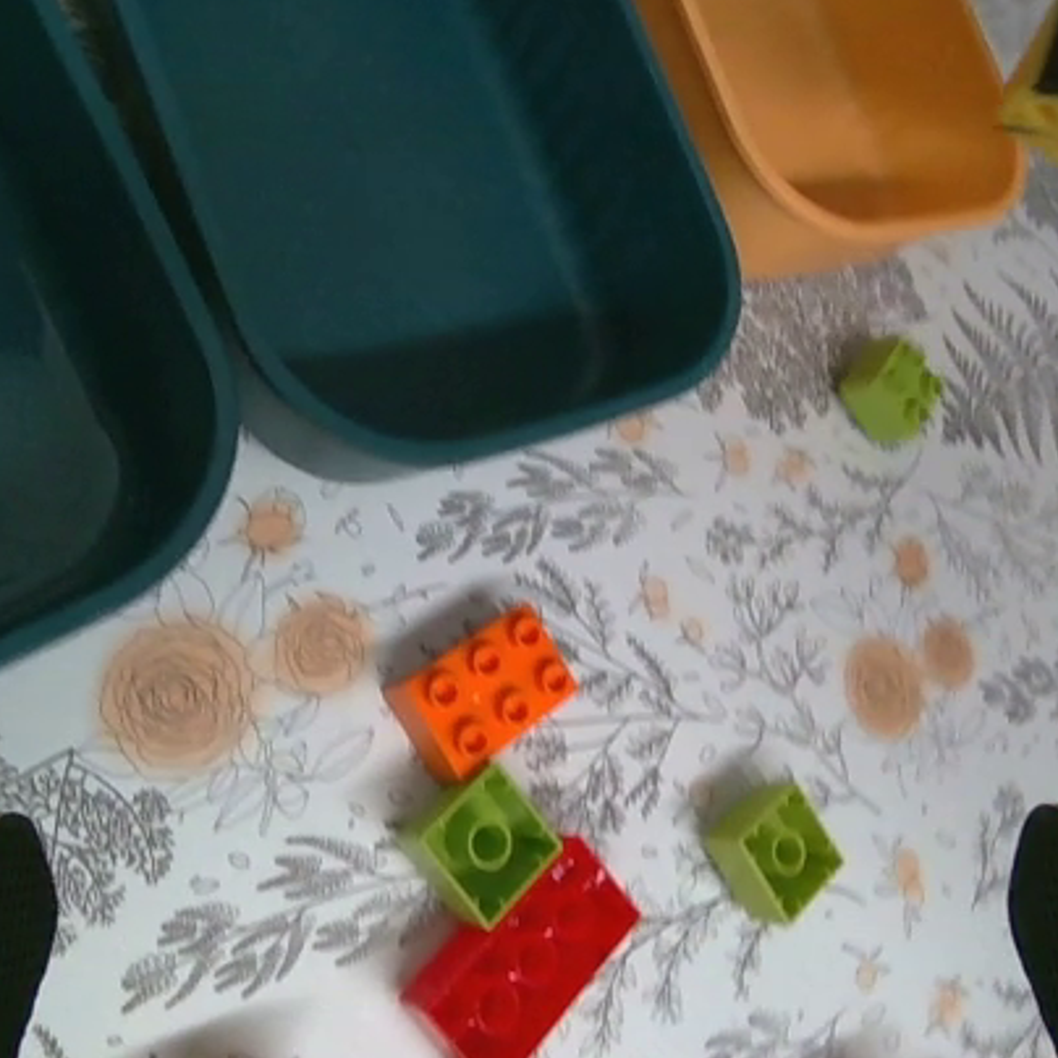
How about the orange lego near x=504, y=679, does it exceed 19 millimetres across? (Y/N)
Y
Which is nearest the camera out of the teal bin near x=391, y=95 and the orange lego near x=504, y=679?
the orange lego
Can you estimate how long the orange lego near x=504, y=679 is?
~50 millimetres
